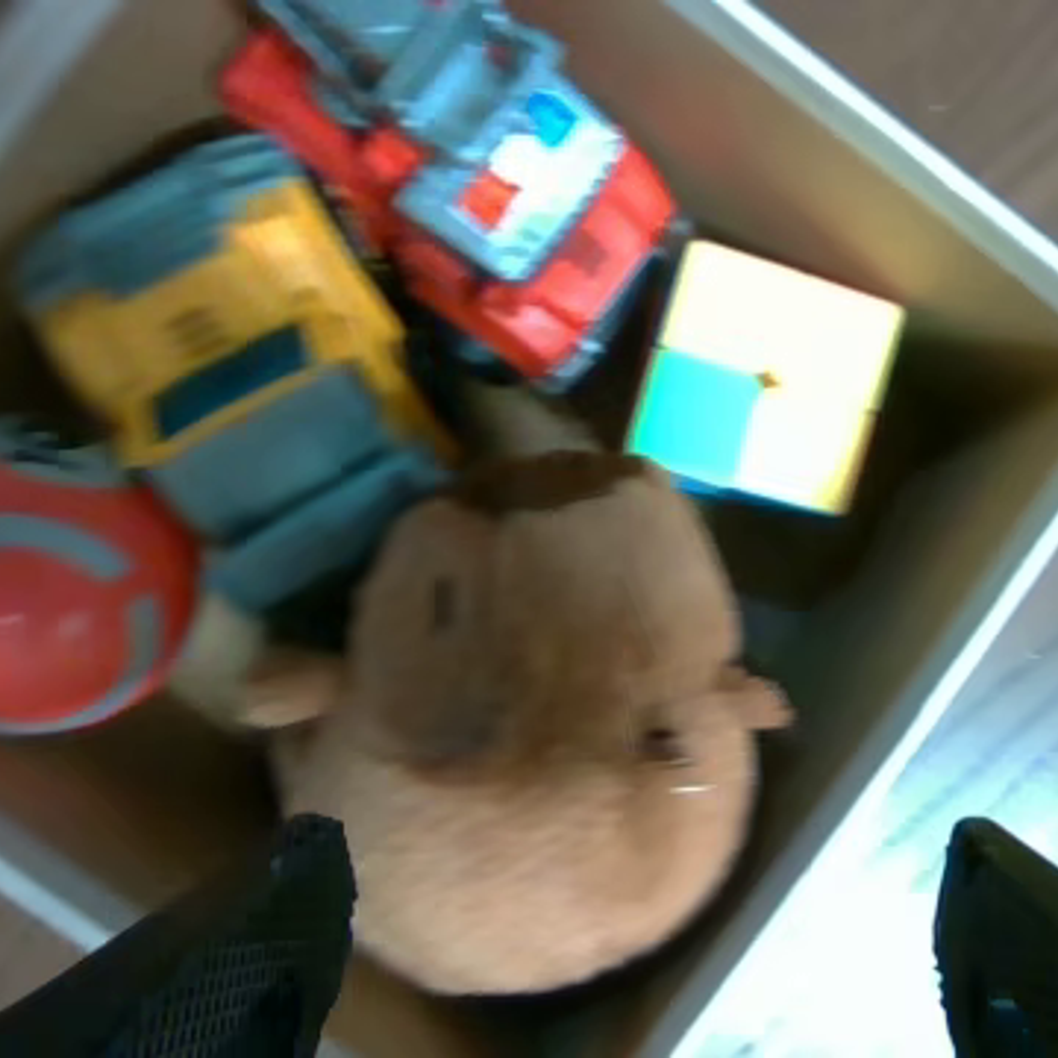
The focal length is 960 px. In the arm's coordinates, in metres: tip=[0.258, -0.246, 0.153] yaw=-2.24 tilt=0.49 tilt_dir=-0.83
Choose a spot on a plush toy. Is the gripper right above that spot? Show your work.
Plush toy: pixel (521, 753)
Where the gripper would land: (589, 741)
Gap right in the picture ~ -0.011 m
Gap up in the picture ~ -0.002 m
Picture right, in the arm's axes = (cos(yaw), sin(yaw)) = (cos(-2.24), sin(-2.24)) = (-0.620, -0.784)
Picture up, in the arm's axes = (-sin(yaw), cos(yaw)) = (0.784, -0.620)
Move = gap right * picture right + gap up * picture up = -0.011 * (-0.620, -0.784) + (-0.002) * (0.784, -0.620) = (0.005, 0.010) m
New position = tip + move = (0.258, -0.246) + (0.005, 0.010) = (0.263, -0.236) m
Length of the move = sqrt(0.005**2 + 0.010**2) = 0.011 m
Lined up (within 0.02 m)? 0.011 < 0.02, so yes
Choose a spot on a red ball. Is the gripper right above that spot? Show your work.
Red ball: pixel (19, 562)
Where the gripper would land: (589, 741)
Gap right in the picture ~ -0.098 m
Gap up in the picture ~ 0.028 m
Picture right, in the arm's axes = (cos(yaw), sin(yaw)) = (cos(-2.24), sin(-2.24)) = (-0.620, -0.784)
Picture up, in the arm's axes = (-sin(yaw), cos(yaw)) = (0.784, -0.620)
Move = gap right * picture right + gap up * picture up = -0.098 * (-0.620, -0.784) + 0.028 * (0.784, -0.620) = (0.083, 0.059) m
New position = tip + move = (0.258, -0.246) + (0.083, 0.059) = (0.341, -0.187) m
Length of the move = sqrt(0.083**2 + 0.059**2) = 0.102 m
Lined up (within 0.02 m)? 0.102 >= 0.02, so no
